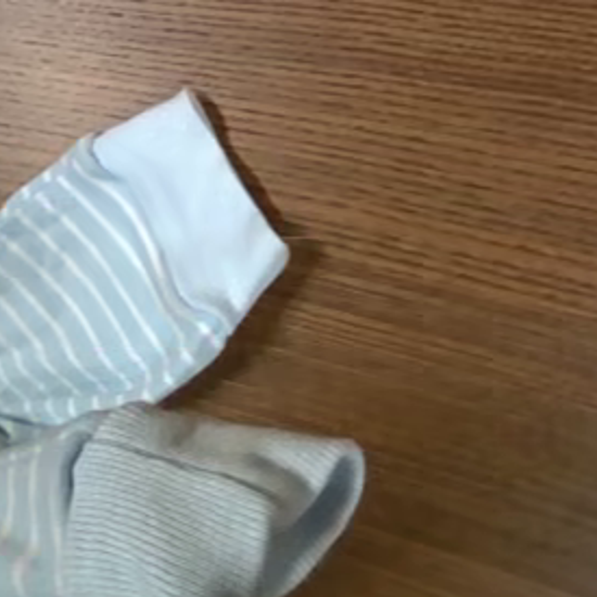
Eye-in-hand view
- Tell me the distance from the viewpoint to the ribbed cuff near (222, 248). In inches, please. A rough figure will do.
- about 8 inches
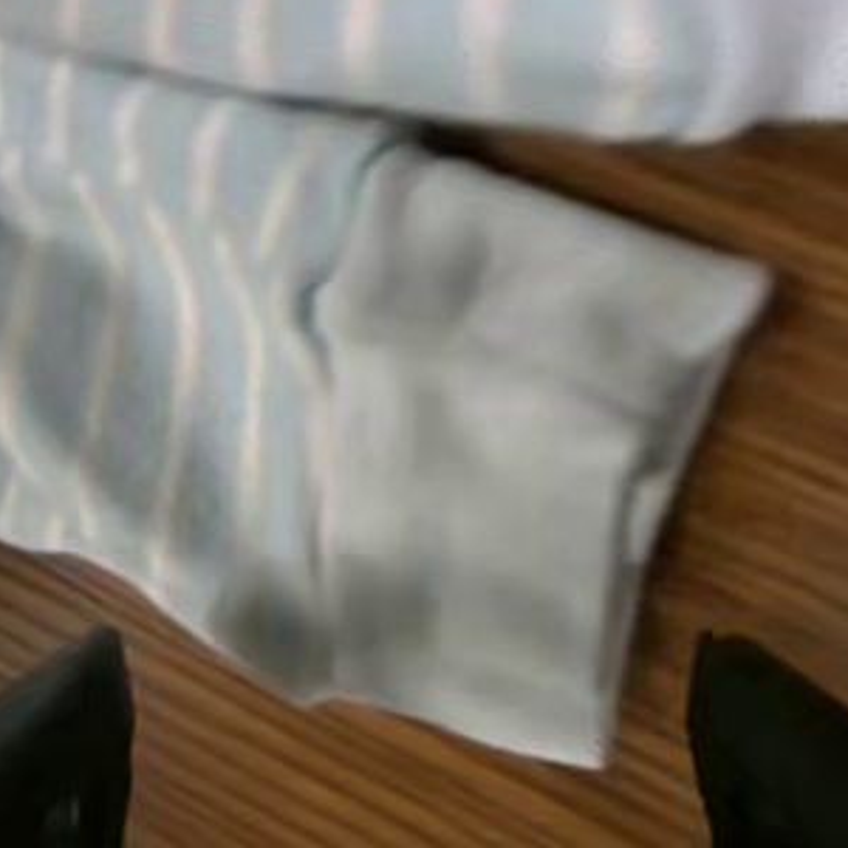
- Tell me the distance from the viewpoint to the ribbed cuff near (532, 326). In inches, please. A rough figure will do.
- about 3 inches
